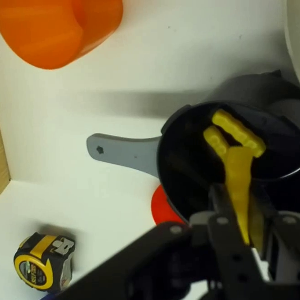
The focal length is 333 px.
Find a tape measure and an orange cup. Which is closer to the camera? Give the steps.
Tape measure: at (44, 263), depth ≈ 41.0 cm
Orange cup: at (58, 31), depth ≈ 28.2 cm
Depths: 28.2 < 41.0
Closer: orange cup
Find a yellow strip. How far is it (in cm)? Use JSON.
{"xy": [238, 170], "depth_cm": 17.7}
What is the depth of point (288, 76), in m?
0.262
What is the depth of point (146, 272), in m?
0.101
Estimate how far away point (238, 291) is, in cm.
8.4
